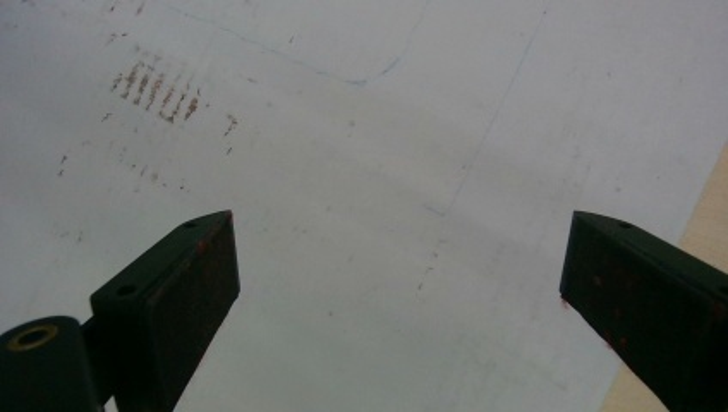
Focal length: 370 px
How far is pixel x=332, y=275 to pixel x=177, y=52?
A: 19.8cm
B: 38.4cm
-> A
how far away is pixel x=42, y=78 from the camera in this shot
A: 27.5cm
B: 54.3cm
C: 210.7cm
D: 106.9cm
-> A
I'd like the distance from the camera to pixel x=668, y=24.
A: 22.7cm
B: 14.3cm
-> A
